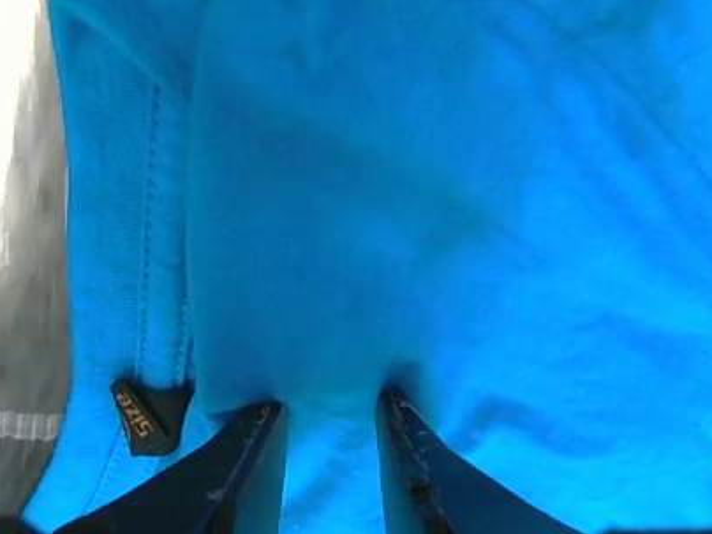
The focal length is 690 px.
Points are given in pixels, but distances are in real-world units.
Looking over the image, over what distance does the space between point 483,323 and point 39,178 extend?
0.09 meters

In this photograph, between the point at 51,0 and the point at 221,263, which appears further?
the point at 221,263

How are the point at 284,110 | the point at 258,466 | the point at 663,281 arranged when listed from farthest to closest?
the point at 663,281 > the point at 284,110 > the point at 258,466

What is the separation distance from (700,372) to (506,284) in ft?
0.17

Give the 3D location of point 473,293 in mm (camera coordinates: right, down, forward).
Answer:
(23, 5, 136)

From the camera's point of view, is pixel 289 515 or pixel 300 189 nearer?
pixel 300 189

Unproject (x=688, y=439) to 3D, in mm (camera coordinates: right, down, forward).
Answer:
(76, 40, 157)

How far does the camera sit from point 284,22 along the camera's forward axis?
112 millimetres

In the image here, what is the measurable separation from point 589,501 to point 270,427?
0.09 meters

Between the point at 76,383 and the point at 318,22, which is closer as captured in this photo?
the point at 318,22

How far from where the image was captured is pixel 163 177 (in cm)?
12.1

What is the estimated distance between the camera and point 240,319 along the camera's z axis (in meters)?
0.13

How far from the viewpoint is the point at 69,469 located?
0.14 meters

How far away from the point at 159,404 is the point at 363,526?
0.06 metres

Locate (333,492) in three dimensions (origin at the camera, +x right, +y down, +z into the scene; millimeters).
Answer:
(-5, 52, 154)

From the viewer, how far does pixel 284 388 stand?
139 millimetres

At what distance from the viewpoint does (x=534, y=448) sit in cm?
15.2

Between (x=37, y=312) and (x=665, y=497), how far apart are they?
0.15 meters

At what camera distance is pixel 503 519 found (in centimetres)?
7.7

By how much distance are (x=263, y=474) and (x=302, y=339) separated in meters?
0.04

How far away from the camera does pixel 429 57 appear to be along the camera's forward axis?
0.12m

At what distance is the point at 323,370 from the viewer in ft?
0.46

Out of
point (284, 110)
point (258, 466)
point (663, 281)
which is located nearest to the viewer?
point (258, 466)
